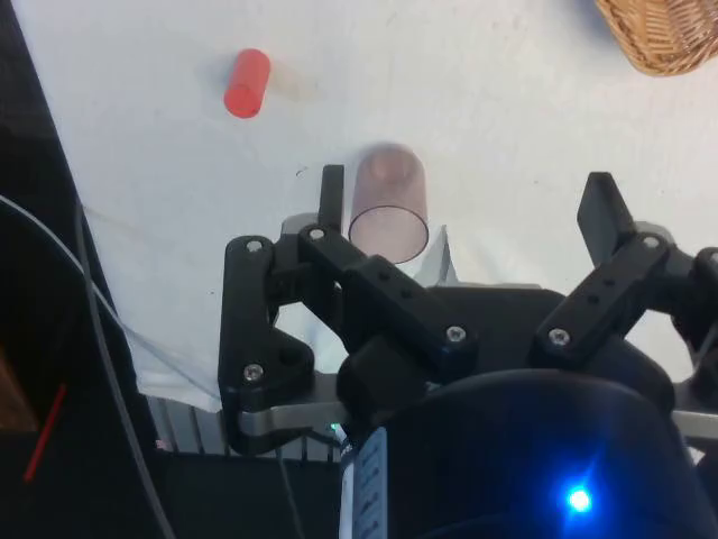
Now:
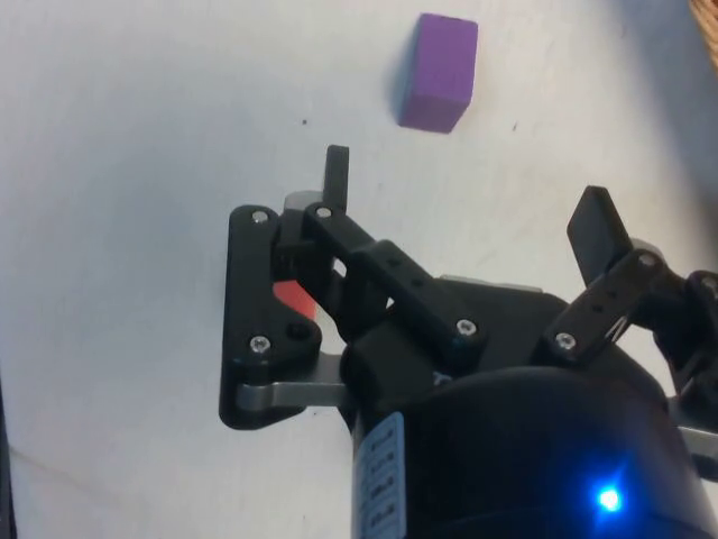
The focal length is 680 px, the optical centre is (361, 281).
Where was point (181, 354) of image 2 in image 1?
[187, 136]
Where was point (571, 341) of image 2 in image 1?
moved
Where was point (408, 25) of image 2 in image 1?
out of view
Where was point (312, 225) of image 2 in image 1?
moved
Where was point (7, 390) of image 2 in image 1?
[76, 180]
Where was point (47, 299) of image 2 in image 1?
[85, 102]
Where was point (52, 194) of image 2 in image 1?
[68, 16]
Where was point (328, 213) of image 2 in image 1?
moved
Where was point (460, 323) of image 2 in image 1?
moved
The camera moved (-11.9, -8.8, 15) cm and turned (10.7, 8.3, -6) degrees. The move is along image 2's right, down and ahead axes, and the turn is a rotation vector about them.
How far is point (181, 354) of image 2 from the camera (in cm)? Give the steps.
Same point in image 1: (187, 136)
Lens distortion: small
With the camera's turn undone = (187, 136) rotated by (-10.7, -8.3, 6) degrees = (93, 239)
Disparity in y = 239 - 354 = -115 px
Pixels from centre = 239 - 281 = -42 px
Depth = (focal length × move down - pixels from centre × move ahead) / disparity = (680 × (-8.8) - (-42) × 15) / (-115) = (-5984 - (-630)) / (-115) = -5354 / (-115) = 46.6 cm
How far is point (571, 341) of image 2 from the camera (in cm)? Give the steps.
Same point in image 1: it moved, so can't triangulate
Depth ≈ 13.5 cm
